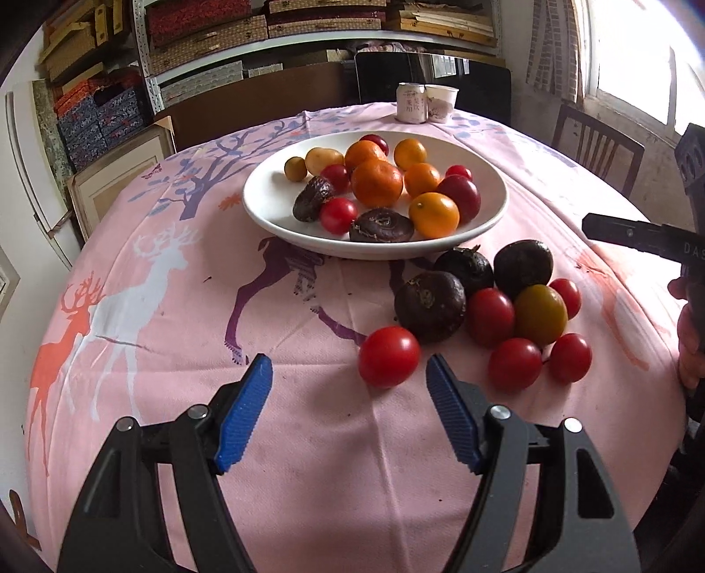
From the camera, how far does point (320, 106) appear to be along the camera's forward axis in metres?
1.037

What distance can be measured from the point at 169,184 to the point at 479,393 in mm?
531

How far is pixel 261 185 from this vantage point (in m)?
0.254

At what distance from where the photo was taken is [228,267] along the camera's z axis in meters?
0.214

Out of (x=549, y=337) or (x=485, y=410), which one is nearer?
(x=485, y=410)

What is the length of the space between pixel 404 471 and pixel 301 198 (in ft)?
0.653

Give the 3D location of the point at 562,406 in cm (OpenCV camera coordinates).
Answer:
(12.1, 6.6, 10.8)

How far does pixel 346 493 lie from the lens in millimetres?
100

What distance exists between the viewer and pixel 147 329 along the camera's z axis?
0.173 m

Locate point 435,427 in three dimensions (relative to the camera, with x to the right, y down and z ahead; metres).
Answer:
(0.043, 0.068, 0.118)

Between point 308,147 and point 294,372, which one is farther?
point 308,147

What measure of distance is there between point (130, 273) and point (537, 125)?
185.0 centimetres

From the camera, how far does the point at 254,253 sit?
22.2 cm

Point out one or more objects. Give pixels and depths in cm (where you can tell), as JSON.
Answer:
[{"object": "yellow-green fruit", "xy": [541, 314], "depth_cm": 12.3}, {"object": "white plate", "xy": [273, 211], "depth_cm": 23.7}, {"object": "pink deer-print cloth", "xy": [154, 308], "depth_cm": 18.7}, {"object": "chair", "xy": [595, 145]}, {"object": "paper cup", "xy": [441, 102], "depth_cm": 45.0}, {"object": "can", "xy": [410, 102], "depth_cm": 45.4}]

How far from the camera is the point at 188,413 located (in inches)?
2.69

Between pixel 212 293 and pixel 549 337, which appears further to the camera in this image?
pixel 212 293

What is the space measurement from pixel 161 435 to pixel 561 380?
19.2 centimetres

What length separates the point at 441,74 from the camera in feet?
6.564
